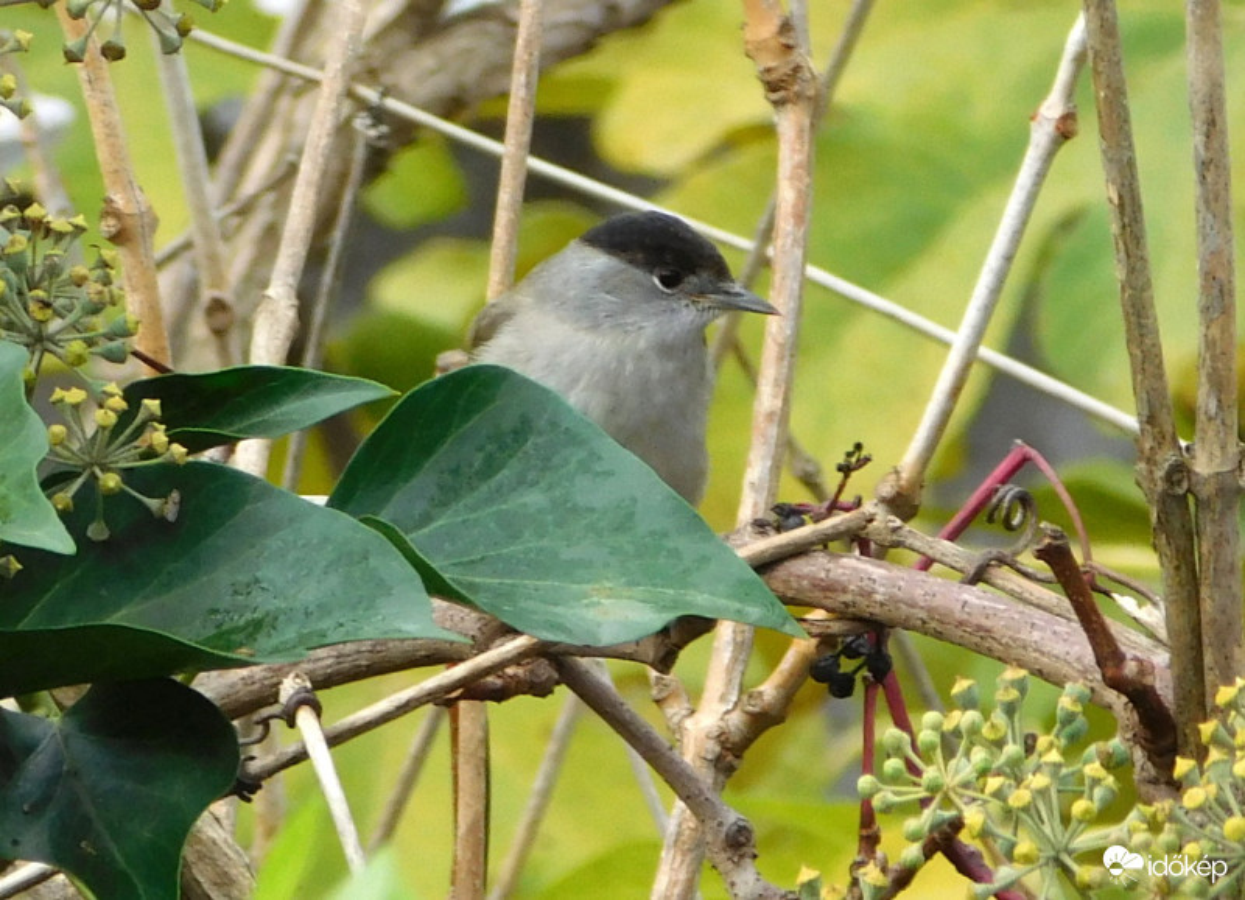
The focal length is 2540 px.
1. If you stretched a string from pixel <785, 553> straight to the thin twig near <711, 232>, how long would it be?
about 16.7 cm
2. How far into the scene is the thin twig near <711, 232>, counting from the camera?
about 50.8 cm
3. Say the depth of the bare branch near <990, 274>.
about 42.0 cm
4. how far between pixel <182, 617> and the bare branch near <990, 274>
about 16.8 cm
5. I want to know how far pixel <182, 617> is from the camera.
about 30.7 cm
